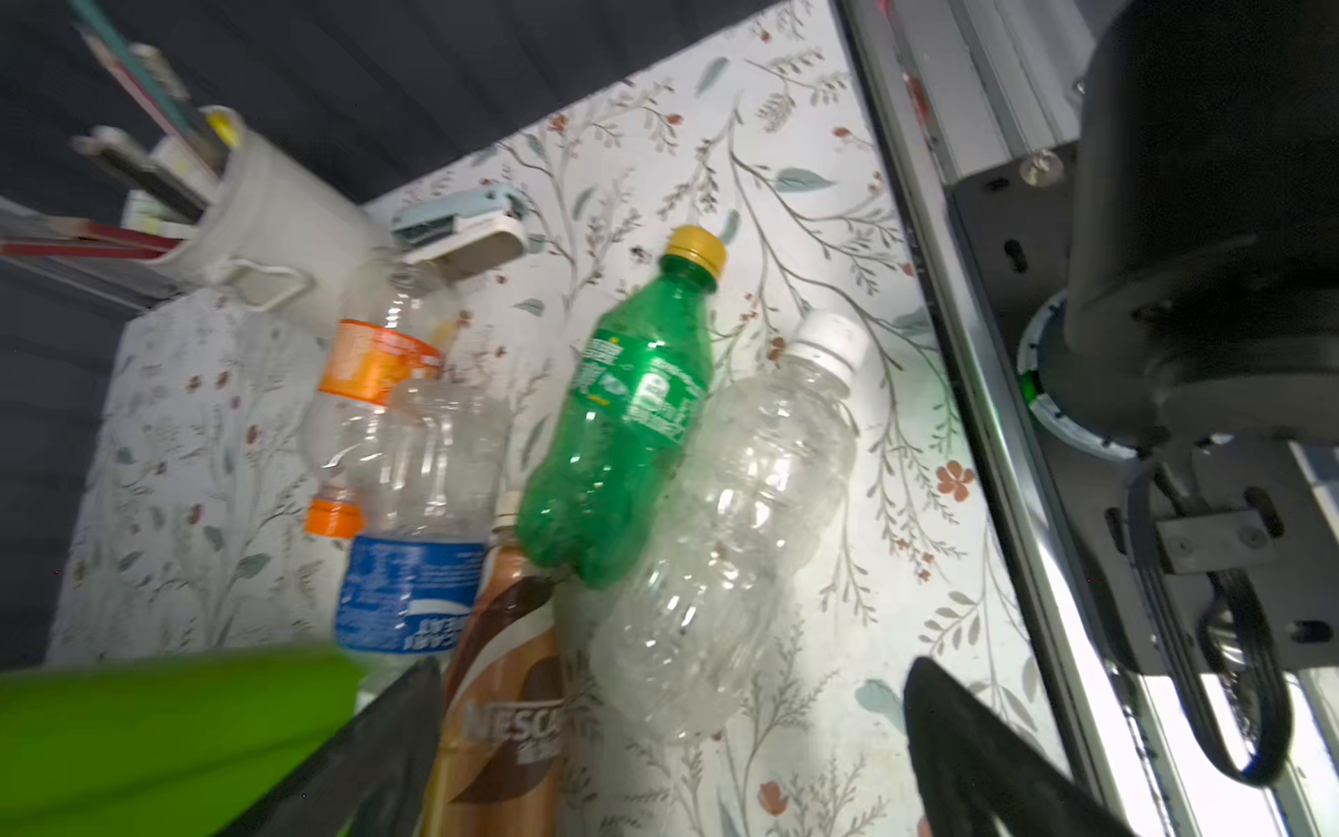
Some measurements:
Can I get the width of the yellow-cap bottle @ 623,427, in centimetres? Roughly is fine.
5cm

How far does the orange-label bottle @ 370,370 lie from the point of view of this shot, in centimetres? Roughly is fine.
26cm

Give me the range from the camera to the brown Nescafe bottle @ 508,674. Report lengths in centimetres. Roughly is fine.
20cm

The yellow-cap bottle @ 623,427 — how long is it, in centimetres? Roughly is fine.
16cm

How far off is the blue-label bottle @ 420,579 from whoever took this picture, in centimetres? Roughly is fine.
22cm

